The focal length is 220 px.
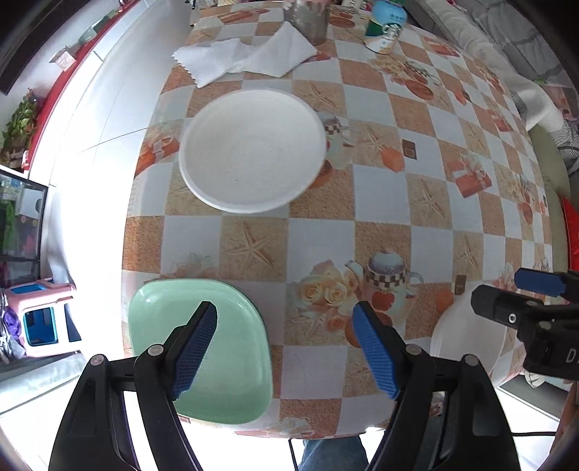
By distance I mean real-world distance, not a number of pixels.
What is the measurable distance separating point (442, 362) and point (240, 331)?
0.565 feet

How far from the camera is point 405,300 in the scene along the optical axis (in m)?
0.21

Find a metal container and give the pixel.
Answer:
(308, 18)

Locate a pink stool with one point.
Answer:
(43,319)

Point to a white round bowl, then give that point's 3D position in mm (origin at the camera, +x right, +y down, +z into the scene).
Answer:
(253,152), at (-32, -97, 217)

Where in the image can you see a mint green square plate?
[224,366]

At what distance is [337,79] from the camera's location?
22.8 cm

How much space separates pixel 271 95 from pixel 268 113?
21mm

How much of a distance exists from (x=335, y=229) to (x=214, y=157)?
0.15 meters

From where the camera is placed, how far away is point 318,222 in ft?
0.70

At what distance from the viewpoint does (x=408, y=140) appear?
0.22 m

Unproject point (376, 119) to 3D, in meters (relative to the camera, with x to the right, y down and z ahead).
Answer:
(0.112, -0.153, 0.222)

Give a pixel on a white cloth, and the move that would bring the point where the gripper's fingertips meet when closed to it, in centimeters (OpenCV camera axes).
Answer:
(246, 58), offset (-4.7, -27.1, 7.4)

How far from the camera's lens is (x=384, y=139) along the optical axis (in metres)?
0.22

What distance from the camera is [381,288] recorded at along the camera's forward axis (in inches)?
8.17

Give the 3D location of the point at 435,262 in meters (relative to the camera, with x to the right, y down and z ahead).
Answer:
(0.172, 0.019, 0.209)

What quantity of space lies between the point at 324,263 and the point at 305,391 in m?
0.14

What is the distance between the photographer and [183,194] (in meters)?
0.21

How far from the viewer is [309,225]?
0.21 m
